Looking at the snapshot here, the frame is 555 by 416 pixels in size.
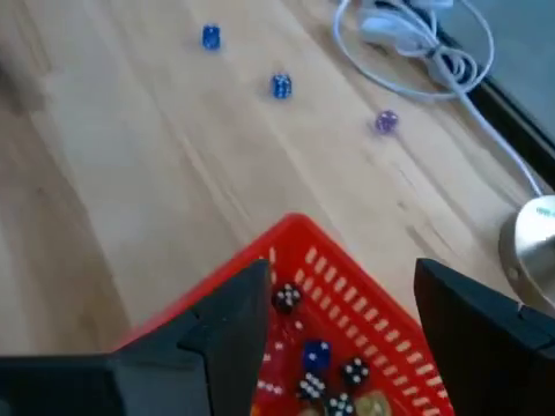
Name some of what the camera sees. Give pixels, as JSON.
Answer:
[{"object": "coiled white cable", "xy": [421, 46]}]

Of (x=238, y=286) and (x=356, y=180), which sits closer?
(x=238, y=286)

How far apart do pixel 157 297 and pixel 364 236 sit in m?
0.133

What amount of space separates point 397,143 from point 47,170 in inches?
9.65

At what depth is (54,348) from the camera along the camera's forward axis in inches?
7.77

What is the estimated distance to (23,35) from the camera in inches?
11.97

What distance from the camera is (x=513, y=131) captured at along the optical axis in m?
0.299

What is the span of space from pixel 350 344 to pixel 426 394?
44 mm

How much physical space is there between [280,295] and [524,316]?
14.9 centimetres

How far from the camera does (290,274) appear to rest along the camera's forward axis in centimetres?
20.8

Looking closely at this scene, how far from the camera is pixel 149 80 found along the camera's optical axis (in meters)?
0.296

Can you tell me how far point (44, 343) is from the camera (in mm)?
198

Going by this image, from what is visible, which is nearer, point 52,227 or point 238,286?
point 238,286

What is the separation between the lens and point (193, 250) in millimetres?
231

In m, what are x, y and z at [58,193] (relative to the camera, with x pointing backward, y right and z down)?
(-0.241, -0.133, -0.009)

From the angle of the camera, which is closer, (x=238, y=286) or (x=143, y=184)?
(x=238, y=286)

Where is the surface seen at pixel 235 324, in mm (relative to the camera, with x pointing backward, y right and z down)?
(-72, -8, 22)

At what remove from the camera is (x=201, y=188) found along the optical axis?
0.253 m
